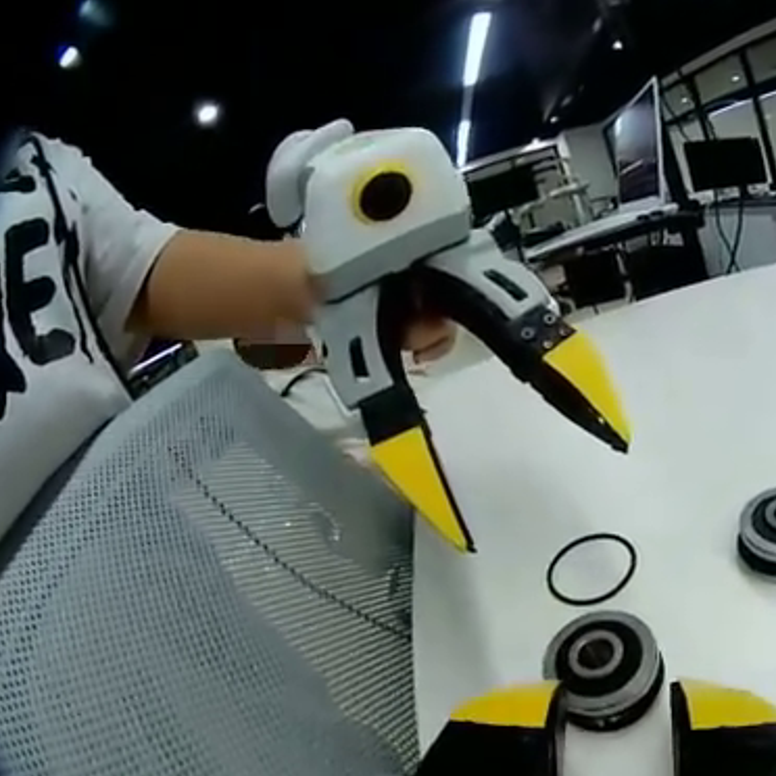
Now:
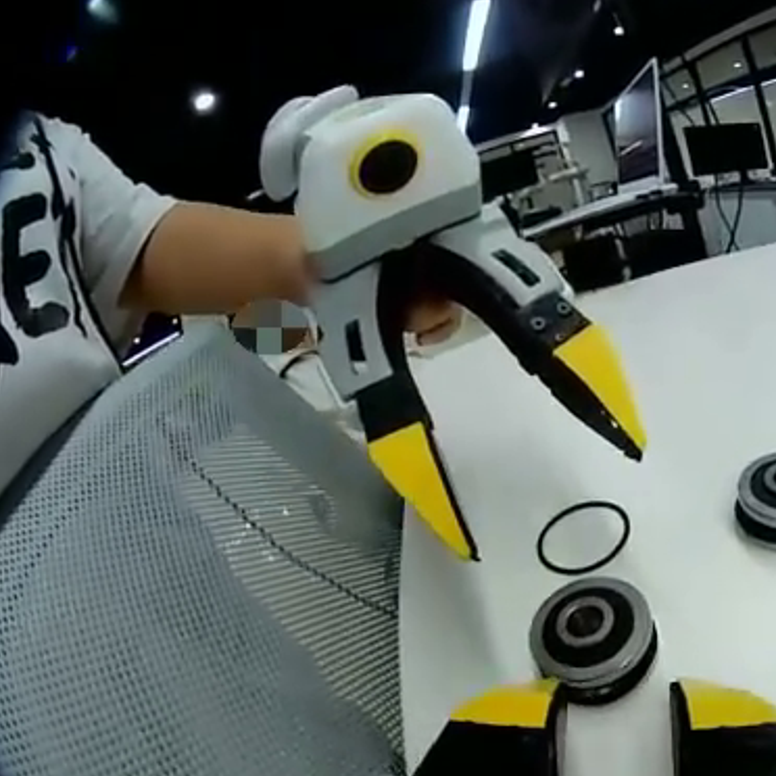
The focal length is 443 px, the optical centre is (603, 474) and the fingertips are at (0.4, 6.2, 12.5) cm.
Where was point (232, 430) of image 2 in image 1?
[241, 452]
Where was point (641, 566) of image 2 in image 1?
[647, 596]
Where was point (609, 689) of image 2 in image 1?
[617, 717]
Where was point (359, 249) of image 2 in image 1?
[360, 271]
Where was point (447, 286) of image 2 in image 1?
[441, 305]
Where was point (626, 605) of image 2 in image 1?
[635, 639]
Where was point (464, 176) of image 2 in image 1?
[454, 203]
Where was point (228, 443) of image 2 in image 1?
[237, 464]
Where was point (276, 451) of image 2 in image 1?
[285, 475]
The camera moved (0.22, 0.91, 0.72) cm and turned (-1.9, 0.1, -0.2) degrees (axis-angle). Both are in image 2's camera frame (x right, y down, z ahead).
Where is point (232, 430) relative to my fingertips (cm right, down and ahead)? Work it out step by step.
In image 1: (241, 452)
Lens distortion: too large to triangulate
Estimated depth ~ 18.5 cm
Right of the camera ~ -21.1 cm
Down from the camera ~ -2.5 cm
From the fingertips = (right, down, depth) - fingertips = (-21.1, -2.5, 18.5) - (0.4, 6.2, 12.5) = (-21.5, -8.7, 6.0) cm
Would closing now pinch that exact spot? no
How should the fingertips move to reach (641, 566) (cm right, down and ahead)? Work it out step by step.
In image 1: (647, 596)
Lens distortion: too large to triangulate
Estimated depth ~ 17.5 cm
Right of the camera = (x - centre x) * depth / focal length = (641 - 603) * 17.5 / 443 = 1.5 cm
Down from the camera = (y - centre y) * depth / focal length = (566 - 474) * 17.5 / 443 = 3.6 cm
From the fingertips = (right, down, depth) - fingertips = (1.5, 3.6, 17.5) - (0.4, 6.2, 12.5) = (1.1, -2.6, 5.0) cm
Would closing now pinch that exact spot? no
